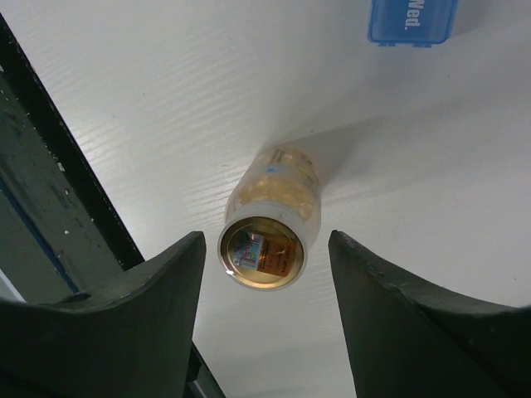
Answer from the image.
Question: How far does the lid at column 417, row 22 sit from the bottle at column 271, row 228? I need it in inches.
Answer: 5.0 inches

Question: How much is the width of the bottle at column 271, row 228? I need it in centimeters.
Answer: 4.7 centimeters

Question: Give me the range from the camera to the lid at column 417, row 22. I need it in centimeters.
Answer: 16.0 centimeters

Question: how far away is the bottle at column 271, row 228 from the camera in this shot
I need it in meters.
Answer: 0.136 meters

